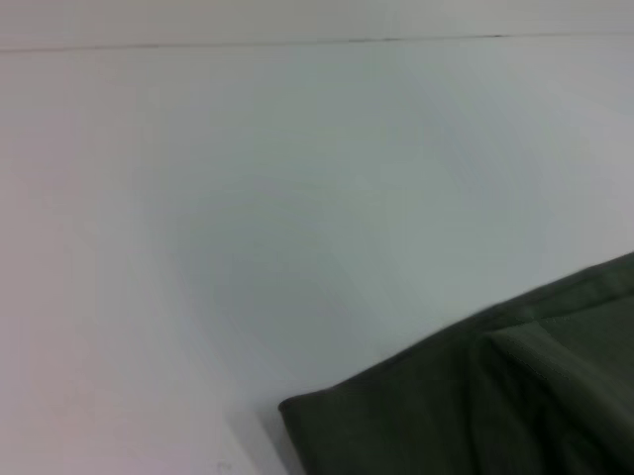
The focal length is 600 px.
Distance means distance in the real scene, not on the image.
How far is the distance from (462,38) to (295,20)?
0.144 meters

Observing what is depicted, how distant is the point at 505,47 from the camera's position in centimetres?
48.7

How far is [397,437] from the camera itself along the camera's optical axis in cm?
21.4

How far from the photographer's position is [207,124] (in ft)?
1.014

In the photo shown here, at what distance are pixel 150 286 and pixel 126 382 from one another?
41 mm

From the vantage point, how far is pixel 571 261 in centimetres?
32.2

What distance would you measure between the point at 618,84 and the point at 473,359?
37.8 cm

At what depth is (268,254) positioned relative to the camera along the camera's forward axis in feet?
0.857

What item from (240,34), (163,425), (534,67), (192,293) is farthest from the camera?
(534,67)

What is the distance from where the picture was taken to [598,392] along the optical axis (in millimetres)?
219

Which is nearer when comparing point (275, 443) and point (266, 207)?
point (275, 443)

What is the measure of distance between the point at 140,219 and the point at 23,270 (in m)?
0.050

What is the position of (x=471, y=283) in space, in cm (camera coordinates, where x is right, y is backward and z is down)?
(7.6, -28.7, 2.0)

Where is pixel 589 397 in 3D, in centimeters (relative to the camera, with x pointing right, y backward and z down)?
(9.9, -21.6, 5.5)

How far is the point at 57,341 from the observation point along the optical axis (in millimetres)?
206

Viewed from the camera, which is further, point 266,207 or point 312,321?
point 266,207

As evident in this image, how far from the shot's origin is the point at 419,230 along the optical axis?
0.303 meters

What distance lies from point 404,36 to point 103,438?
1.180 ft

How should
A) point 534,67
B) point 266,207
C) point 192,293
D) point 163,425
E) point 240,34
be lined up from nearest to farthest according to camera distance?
point 163,425 → point 192,293 → point 266,207 → point 240,34 → point 534,67

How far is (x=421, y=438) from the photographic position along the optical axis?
0.708 ft

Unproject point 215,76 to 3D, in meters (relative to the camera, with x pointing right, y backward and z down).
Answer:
(-0.053, -0.340, -0.093)

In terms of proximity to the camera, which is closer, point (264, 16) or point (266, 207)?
point (266, 207)

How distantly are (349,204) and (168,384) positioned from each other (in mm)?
133
